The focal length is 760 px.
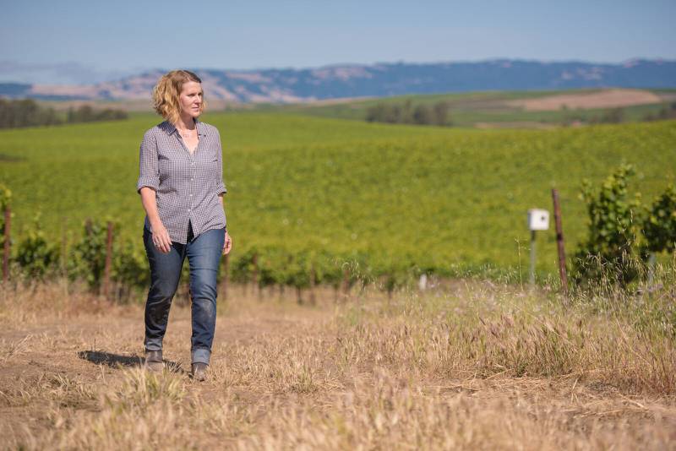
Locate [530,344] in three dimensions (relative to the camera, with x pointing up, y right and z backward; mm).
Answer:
(-770, 1246, -4949)

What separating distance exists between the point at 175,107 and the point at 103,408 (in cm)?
212

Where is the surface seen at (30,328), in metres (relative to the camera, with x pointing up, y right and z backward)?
(-1.05, -3.10, -7.71)

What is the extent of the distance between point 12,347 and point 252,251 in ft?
48.6

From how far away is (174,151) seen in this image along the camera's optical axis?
4.99 metres

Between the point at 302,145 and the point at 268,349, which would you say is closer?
the point at 268,349

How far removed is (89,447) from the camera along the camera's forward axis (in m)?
3.20

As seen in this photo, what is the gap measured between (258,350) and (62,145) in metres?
67.6

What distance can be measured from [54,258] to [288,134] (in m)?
62.7

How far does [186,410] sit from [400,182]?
40.1 meters

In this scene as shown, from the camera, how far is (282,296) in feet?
68.7

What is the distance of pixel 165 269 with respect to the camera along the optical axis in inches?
195

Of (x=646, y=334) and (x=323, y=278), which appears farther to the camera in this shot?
(x=323, y=278)

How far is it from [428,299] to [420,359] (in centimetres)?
160

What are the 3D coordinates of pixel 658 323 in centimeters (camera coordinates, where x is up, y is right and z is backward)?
(-65, 212, -506)

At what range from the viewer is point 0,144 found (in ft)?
226

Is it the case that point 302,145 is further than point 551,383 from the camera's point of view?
Yes

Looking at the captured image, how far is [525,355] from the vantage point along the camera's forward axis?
4.95 metres

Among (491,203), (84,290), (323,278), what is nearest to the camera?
(84,290)

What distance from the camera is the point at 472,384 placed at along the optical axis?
15.0ft

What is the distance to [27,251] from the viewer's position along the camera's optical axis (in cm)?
1656

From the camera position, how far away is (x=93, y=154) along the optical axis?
62.9 m

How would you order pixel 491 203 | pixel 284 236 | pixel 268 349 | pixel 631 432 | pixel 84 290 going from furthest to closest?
pixel 491 203
pixel 284 236
pixel 84 290
pixel 268 349
pixel 631 432
